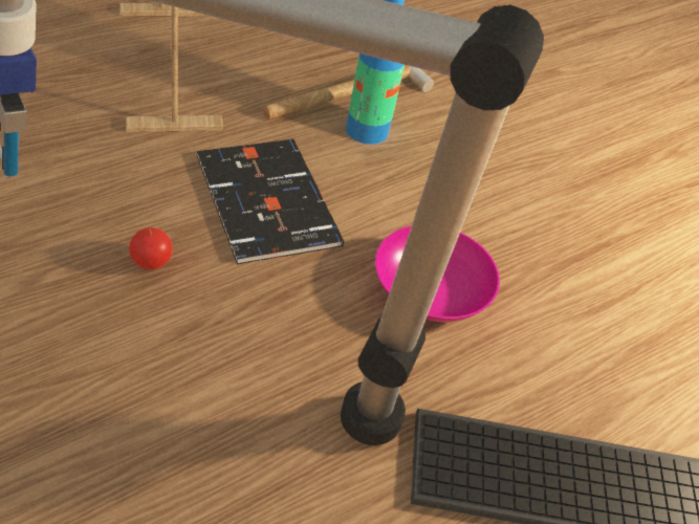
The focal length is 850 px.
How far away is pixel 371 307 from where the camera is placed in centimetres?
121.6

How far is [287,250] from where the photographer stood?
125.1cm

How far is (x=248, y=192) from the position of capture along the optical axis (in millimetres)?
1323

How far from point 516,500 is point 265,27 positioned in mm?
627

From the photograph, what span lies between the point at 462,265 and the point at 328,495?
43.1 cm

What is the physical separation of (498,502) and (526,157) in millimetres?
690

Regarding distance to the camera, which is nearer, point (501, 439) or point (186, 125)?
point (501, 439)

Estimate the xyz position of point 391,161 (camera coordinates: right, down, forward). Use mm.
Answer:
(71, -170, 1444)

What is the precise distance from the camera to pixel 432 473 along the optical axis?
3.377 feet

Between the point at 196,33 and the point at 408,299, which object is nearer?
the point at 408,299

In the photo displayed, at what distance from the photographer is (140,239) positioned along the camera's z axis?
3.828 feet

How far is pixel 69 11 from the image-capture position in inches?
63.39

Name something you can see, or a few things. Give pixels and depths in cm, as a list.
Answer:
- book (267,201): 131.5 cm
- keyboard (569,478): 105.8 cm

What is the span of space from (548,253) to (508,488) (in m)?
0.445

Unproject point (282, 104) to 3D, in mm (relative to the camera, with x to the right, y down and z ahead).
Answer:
(-116, -273, 1467)

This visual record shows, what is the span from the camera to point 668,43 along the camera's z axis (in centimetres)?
185.1

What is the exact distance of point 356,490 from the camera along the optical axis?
1.016 metres

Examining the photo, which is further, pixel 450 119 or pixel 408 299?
pixel 408 299
